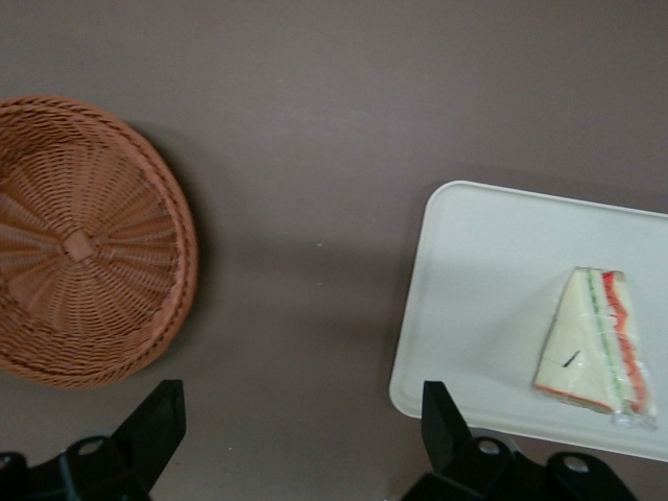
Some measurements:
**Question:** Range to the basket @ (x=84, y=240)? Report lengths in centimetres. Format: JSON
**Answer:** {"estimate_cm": 43.5}

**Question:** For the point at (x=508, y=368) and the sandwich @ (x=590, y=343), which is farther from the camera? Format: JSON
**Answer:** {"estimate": "point at (x=508, y=368)"}

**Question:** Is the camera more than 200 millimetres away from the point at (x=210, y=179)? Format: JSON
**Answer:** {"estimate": true}

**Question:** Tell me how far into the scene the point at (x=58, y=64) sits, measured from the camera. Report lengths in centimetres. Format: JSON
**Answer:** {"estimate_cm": 41.8}

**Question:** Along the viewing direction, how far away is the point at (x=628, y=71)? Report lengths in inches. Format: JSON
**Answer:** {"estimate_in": 15.2}

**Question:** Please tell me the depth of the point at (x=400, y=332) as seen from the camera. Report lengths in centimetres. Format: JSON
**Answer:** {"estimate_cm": 44.7}

